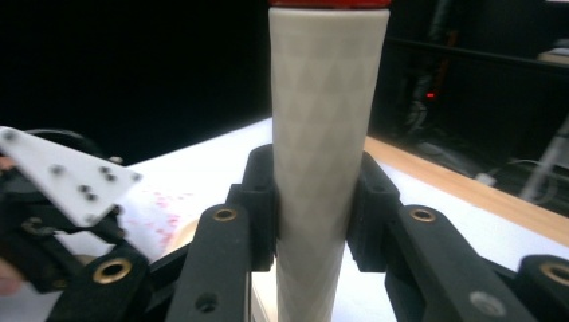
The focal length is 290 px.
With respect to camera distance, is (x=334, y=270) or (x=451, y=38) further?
(x=451, y=38)

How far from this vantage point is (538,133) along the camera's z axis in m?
1.35

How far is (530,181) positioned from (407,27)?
1.05 meters

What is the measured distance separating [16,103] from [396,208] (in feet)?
3.42

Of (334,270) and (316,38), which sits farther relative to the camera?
(334,270)

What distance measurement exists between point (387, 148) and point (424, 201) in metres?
0.18

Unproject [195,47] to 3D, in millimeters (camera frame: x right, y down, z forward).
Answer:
(-344, -439, 1127)

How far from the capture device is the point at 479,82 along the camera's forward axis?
1.55 metres

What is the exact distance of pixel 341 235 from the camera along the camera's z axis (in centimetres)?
8.8

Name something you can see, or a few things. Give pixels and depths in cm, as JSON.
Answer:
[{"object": "brush handle", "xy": [325, 134], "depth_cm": 6.7}]

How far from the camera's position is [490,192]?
443 mm

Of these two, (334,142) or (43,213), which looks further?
(43,213)

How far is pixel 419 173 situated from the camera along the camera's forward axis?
48.3 cm

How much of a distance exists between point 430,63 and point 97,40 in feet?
5.64

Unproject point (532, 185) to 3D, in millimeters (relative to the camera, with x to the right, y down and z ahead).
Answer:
(1156, 117, 1348)

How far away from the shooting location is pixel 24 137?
0.16 m

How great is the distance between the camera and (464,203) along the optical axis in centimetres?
39.5

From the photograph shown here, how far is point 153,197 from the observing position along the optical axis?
390 mm
